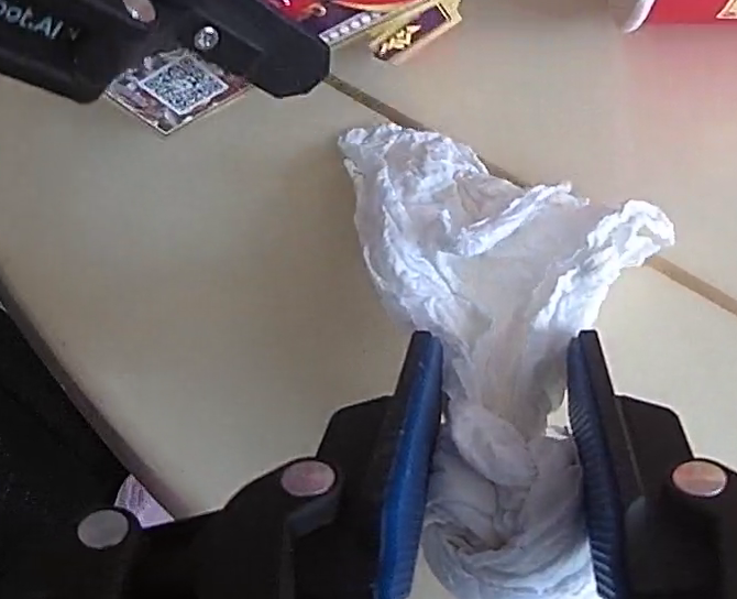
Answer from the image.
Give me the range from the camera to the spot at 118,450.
0.184 metres.
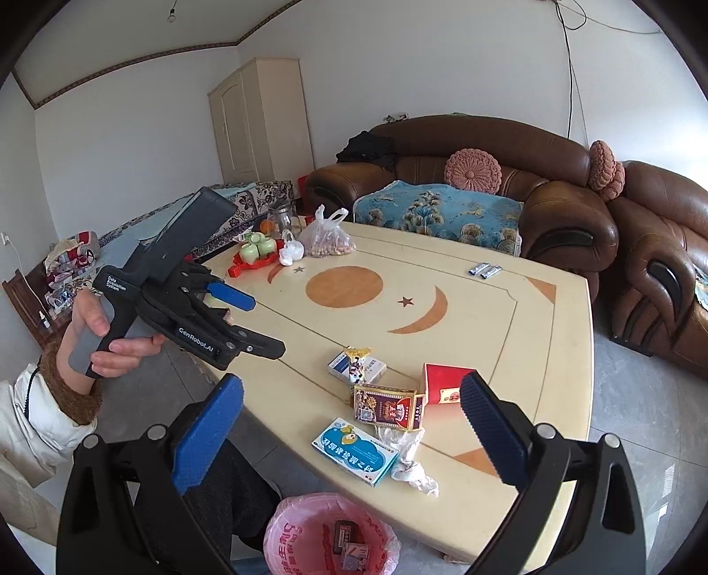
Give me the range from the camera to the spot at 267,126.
2.228 metres.
